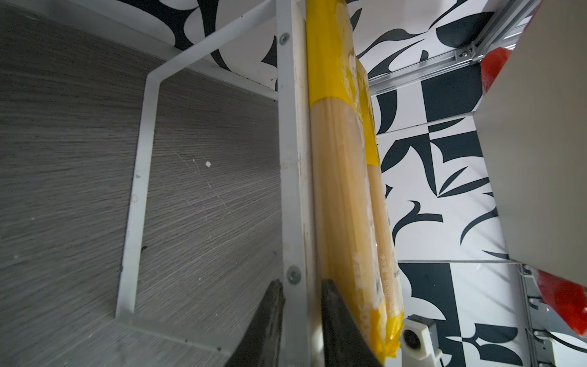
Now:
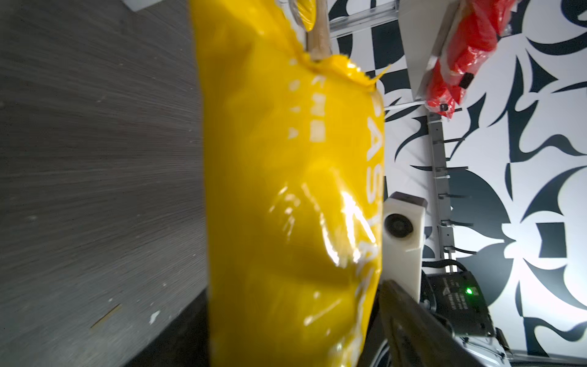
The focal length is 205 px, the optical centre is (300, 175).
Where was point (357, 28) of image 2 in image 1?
[402, 83]
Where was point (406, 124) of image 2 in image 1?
[475, 199]
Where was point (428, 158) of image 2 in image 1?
[509, 244]
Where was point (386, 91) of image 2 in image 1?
[445, 159]
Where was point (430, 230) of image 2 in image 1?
[515, 333]
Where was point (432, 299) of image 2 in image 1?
out of view
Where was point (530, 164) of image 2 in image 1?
out of view
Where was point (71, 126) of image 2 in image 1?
out of view
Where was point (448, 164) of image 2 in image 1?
hidden
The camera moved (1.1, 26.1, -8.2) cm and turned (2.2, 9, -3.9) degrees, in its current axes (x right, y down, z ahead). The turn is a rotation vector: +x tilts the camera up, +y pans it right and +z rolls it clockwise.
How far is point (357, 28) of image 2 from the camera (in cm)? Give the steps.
Match in image 1: (402, 83)
Lens distortion: small, but non-square pixels can throw off triangulation
Depth ≈ 67.2 cm
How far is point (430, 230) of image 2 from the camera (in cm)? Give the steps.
Match in image 1: (515, 333)
Lens distortion: small, but non-square pixels can throw off triangulation
Depth ≈ 65.4 cm
